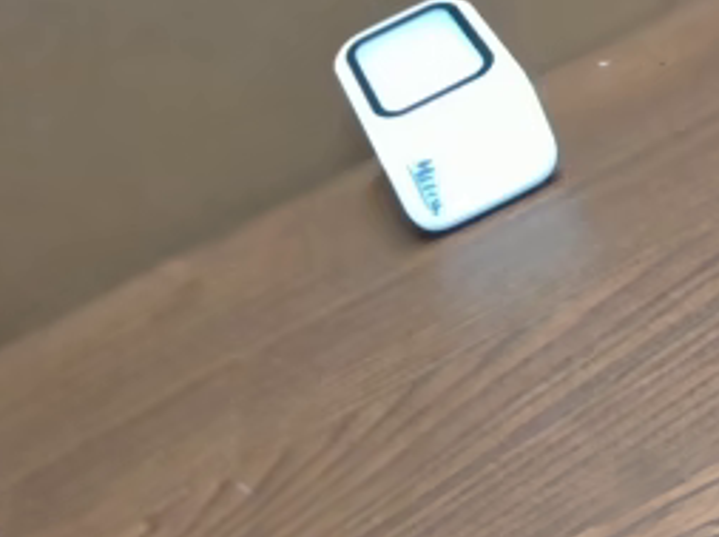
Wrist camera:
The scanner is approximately 92 mm in width.
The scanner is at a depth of 485 mm.
